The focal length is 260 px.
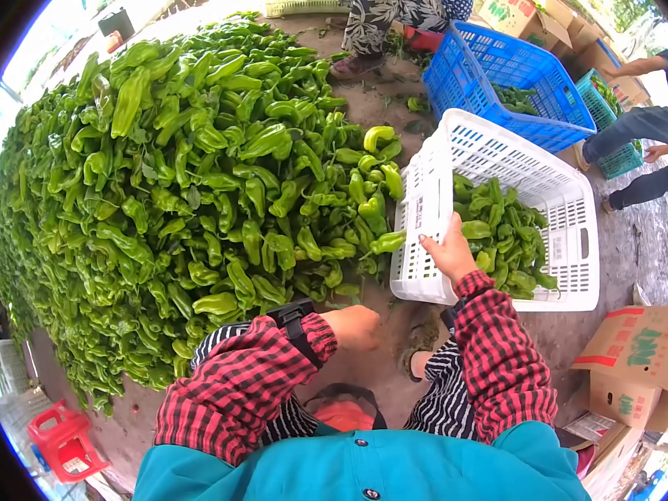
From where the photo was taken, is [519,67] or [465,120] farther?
[519,67]

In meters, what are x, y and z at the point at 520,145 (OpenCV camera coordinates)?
(0.469, -0.272, 0.484)

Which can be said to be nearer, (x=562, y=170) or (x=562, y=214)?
(x=562, y=170)

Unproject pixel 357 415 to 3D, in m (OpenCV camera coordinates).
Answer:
(0.056, 0.434, 0.574)

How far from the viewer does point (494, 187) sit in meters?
0.645

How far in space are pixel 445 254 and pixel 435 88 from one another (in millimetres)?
737

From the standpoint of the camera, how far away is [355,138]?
724 mm

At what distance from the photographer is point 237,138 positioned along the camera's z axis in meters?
0.529

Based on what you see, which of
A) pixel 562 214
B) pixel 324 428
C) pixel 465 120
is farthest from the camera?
pixel 562 214

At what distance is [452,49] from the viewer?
544mm

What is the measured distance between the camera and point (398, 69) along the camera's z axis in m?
0.825

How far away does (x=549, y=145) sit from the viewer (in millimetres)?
651

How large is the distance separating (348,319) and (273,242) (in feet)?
1.131

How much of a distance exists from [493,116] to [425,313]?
1.942 feet

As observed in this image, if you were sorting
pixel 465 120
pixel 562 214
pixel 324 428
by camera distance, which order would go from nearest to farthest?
1. pixel 324 428
2. pixel 465 120
3. pixel 562 214

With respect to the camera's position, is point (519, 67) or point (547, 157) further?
point (519, 67)

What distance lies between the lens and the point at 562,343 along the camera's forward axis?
0.692 metres

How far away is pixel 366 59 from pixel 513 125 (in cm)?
57.1

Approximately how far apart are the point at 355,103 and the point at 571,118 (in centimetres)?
89.7

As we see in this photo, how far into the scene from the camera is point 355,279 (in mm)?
711

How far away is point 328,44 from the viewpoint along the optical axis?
81.9 cm

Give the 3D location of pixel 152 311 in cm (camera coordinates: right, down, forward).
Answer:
(-54.4, 17.9, 60.9)

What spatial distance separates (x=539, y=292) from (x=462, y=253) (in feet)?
2.205
